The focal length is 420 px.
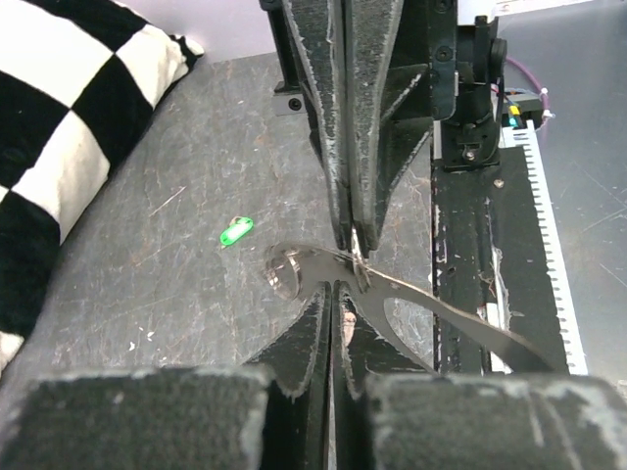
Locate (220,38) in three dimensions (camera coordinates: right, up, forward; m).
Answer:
(-0.188, 0.402, 0.875)

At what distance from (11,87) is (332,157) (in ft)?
2.088

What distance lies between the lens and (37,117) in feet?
1.920

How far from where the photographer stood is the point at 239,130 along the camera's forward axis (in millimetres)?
709

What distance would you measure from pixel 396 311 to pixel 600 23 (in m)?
0.564

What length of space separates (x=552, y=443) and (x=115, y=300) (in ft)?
1.983

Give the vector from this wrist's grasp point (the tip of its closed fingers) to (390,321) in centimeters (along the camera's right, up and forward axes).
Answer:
(7.4, -7.1, 28.8)

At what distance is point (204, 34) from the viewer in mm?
876

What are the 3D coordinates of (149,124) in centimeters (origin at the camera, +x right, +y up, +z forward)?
(-30.1, 20.3, 79.6)

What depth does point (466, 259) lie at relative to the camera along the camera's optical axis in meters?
0.452

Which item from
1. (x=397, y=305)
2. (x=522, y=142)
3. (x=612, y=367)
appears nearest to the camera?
(x=612, y=367)

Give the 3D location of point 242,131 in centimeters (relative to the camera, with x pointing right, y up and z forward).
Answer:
(-11.6, 17.1, 70.7)

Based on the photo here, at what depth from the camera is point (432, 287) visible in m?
0.446

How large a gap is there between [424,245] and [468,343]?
124 mm

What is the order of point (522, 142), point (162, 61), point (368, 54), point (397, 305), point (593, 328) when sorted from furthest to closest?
point (162, 61)
point (522, 142)
point (397, 305)
point (593, 328)
point (368, 54)

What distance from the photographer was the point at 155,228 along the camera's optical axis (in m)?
0.624

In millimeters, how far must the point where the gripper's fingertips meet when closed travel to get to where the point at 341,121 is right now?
58

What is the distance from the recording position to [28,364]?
0.540 m

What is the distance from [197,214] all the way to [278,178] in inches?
5.01

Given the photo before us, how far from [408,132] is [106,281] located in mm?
542

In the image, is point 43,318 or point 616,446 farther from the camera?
point 43,318

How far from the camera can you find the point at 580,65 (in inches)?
22.67

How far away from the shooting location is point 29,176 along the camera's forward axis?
1.825ft

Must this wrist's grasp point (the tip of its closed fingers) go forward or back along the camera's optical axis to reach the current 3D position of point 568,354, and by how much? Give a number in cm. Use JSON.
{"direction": "forward", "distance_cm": 21.6}

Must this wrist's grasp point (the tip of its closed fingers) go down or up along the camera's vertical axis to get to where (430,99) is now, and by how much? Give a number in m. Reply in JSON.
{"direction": "up", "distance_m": 0.072}

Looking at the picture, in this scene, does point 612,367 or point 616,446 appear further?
point 612,367

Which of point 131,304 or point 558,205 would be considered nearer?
point 558,205
